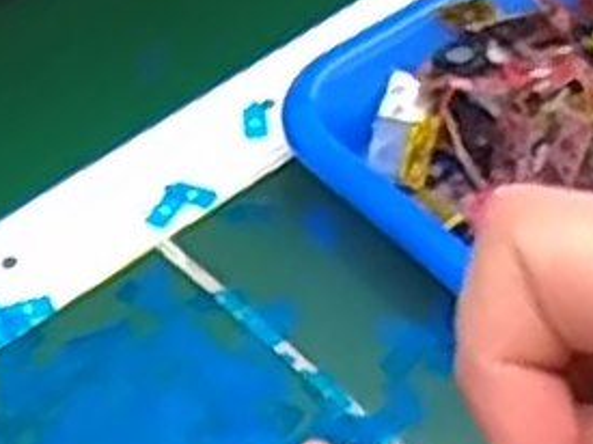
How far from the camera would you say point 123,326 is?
1.342 ft

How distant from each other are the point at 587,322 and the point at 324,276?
21.2 centimetres

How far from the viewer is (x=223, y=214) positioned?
0.437 meters

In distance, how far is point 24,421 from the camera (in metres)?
0.391

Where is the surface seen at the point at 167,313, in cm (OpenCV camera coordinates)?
(-3.6, 2.6, 41.3)

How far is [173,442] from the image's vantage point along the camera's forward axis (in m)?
0.383

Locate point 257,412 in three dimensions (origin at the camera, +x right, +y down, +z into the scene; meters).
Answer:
(-0.010, 0.050, 0.388)

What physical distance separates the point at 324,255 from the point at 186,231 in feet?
0.137

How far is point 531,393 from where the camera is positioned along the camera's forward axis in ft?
0.702

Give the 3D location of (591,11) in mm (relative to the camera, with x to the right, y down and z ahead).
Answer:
(90, -64, 451)

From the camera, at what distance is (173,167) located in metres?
0.455

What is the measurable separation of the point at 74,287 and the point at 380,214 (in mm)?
91

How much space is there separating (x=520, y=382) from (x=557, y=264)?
1.8 centimetres

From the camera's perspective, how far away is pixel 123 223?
43.8 cm

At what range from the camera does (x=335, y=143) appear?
417 mm

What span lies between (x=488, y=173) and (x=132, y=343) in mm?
112

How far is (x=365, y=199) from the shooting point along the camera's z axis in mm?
404
